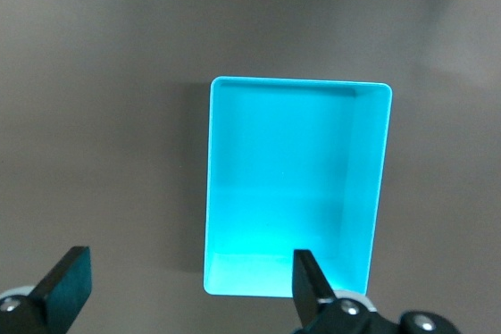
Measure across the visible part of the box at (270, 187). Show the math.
Actual size ~ 26.3 cm
Opposite edges: (207, 185), (379, 192)
Size in the image = sqrt((379 - 207)**2 + (192 - 185)**2) = 172 px
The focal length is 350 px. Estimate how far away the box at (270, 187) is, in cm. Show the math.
Distance from the camera = focal length * actual size / size in the image = 350 * 26.3 / 172 = 53.5 cm
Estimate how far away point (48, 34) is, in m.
0.54
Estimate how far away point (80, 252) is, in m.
0.14
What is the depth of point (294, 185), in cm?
58.1
